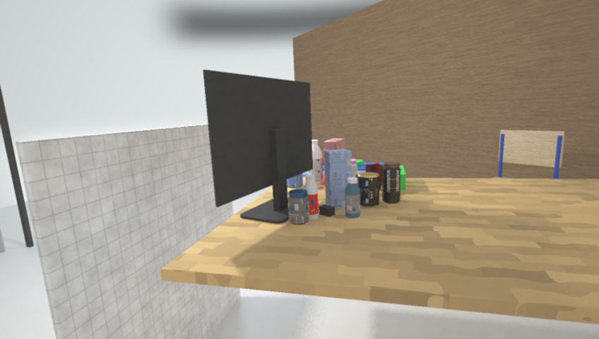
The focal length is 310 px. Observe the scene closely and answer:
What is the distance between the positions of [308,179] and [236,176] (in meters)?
0.22

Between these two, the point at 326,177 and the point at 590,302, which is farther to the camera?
the point at 326,177

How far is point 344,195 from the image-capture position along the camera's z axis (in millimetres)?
1067

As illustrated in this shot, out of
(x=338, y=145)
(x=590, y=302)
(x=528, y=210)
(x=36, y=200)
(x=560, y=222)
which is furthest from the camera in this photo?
(x=338, y=145)

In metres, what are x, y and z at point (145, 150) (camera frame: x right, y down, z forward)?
(-0.542, -0.066, 1.112)

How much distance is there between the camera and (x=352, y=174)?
124.8 centimetres

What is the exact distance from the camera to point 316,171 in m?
1.44

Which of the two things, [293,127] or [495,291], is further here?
[293,127]

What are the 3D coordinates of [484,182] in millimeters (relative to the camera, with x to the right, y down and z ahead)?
(793, 56, 1353)

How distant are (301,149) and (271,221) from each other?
35.2 cm

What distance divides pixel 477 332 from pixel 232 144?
4.841 ft

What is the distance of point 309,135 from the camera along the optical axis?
1268 mm

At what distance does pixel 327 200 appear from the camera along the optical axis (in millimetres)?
1106

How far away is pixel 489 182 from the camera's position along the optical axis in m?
1.35

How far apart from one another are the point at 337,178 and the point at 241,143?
349mm

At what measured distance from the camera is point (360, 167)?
2538mm

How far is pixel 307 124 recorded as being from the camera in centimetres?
124.8
